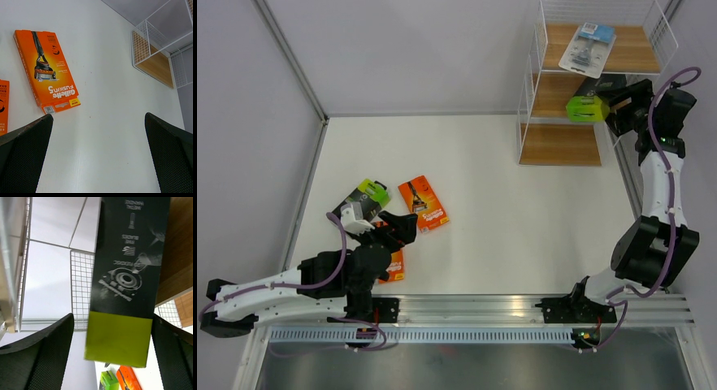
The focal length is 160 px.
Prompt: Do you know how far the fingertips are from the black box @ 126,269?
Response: Around 1.9 inches, I'd say.

